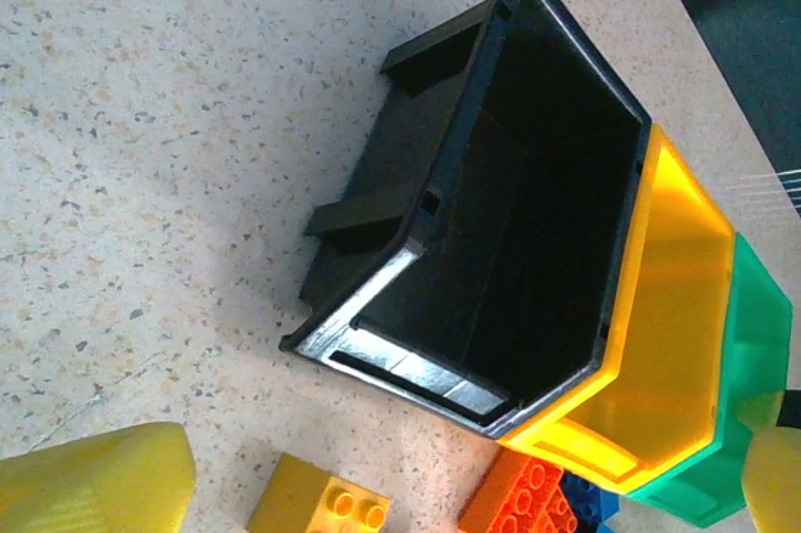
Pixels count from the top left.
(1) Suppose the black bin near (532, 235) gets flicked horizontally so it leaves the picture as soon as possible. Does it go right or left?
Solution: right
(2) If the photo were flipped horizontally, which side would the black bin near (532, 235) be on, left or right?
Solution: left
